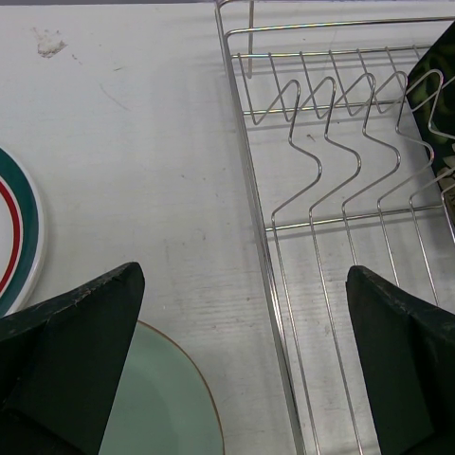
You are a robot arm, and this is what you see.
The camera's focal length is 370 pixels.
**Question:** Would swinging the camera right bring the white teal-rimmed plate at pixel (3, 232) closer to the middle of the image?
**Answer:** no

**Question:** Sorting detections by x ascending, would the white teal-rimmed plate at pixel (3, 232) come after or before an object sitting exactly at the image centre?
**Answer:** before

